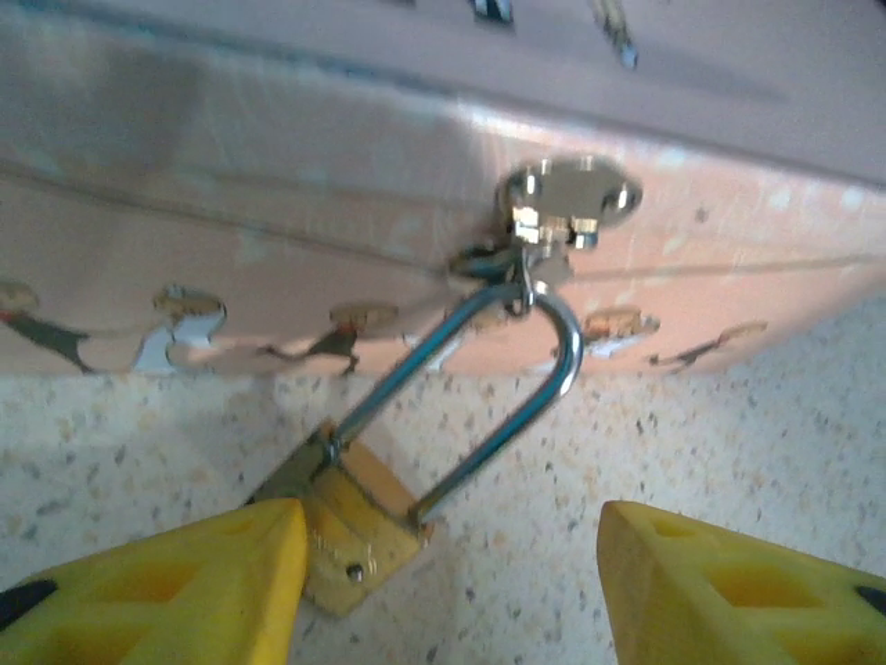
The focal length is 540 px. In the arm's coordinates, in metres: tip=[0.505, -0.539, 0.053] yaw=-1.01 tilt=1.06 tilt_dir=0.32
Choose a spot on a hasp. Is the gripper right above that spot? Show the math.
Hasp: at (565, 205)
Going straight down, the gripper lands at: (425, 541)
Error right in the picture ≈ 0.000 m
Error up in the picture ≈ 0.036 m
Picture right, in the arm's axes = (cos(yaw), sin(yaw)) = (cos(-1.01), sin(-1.01)) = (0.532, -0.847)
Picture up, in the arm's axes = (-sin(yaw), cos(yaw)) = (0.847, 0.532)
Move = error right × picture right + error up × picture up = 0.000 × (0.532, -0.847) + 0.036 × (0.847, 0.532) = (0.030, 0.019) m
Goal = tip + move = (0.505, -0.539) + (0.030, 0.019) = (0.535, -0.520) m
Distance to move = √(0.030² + 0.019²) = 0.036 m
Lined up (within 0.02 m)? 0.036 ≥ 0.02, so no
